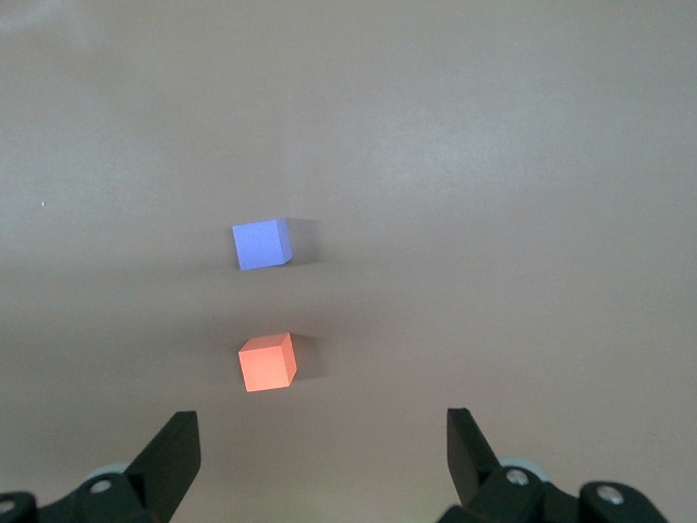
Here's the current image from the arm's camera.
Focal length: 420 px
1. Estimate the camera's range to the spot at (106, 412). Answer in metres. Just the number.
0.674
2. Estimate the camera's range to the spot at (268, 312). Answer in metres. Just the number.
0.633
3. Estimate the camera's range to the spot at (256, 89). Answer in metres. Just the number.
0.586
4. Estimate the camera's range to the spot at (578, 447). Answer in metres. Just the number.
0.639
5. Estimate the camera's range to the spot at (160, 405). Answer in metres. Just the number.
0.666
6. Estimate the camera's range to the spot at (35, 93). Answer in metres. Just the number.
0.603
